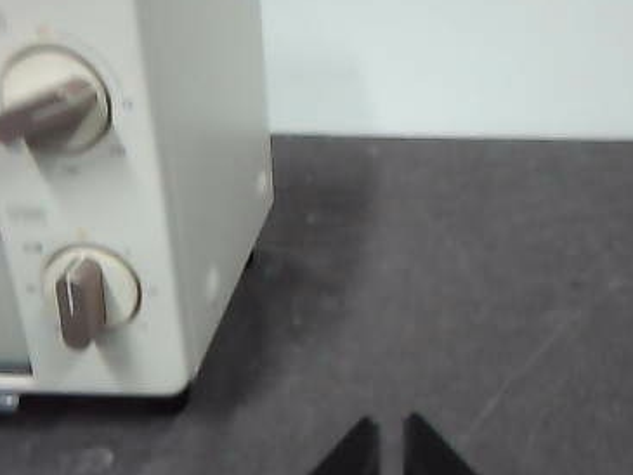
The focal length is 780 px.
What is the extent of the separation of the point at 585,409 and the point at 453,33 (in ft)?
1.359

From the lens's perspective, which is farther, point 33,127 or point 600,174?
point 600,174

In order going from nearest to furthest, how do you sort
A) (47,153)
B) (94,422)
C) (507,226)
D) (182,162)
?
(47,153), (182,162), (94,422), (507,226)

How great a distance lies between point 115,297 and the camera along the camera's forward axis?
0.308 meters

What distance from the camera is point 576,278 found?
1.533 feet

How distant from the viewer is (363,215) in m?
0.559

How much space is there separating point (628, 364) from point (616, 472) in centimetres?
8.3

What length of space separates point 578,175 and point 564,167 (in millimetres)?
24

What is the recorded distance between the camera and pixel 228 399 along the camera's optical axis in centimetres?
36.8

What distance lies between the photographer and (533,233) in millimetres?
527

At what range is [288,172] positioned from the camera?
2.086 ft

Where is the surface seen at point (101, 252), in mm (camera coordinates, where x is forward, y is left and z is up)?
(302, 80, -6)

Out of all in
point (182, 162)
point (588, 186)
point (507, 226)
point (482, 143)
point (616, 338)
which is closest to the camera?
point (182, 162)

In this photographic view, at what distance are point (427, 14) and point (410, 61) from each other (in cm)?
4.3

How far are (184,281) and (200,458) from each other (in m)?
0.077

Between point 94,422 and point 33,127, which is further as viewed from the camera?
point 94,422

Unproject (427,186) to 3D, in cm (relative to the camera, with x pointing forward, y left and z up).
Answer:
(60.6, -8.7, 4.0)

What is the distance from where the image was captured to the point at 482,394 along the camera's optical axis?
36.5 cm

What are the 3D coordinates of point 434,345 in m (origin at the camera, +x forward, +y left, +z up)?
(0.403, -0.061, -0.057)

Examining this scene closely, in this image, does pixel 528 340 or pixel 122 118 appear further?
pixel 528 340

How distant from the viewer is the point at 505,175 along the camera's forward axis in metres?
0.624

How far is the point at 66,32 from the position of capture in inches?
10.51

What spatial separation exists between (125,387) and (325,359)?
105 millimetres
